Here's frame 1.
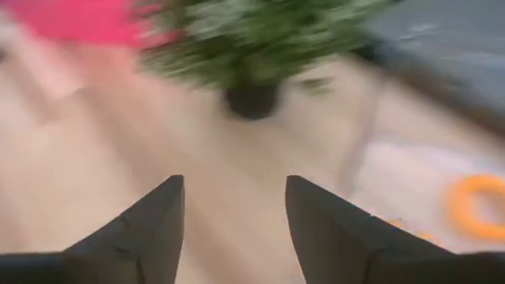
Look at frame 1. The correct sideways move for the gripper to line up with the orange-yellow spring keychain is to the right.
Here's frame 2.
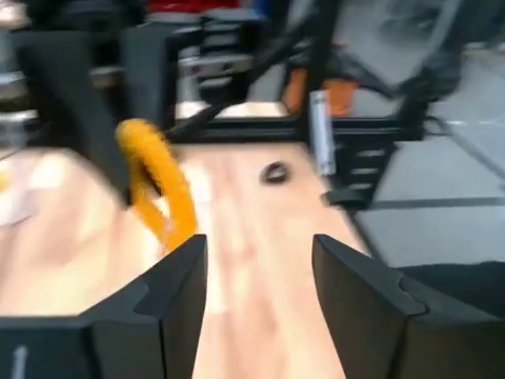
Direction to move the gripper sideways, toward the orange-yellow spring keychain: left.
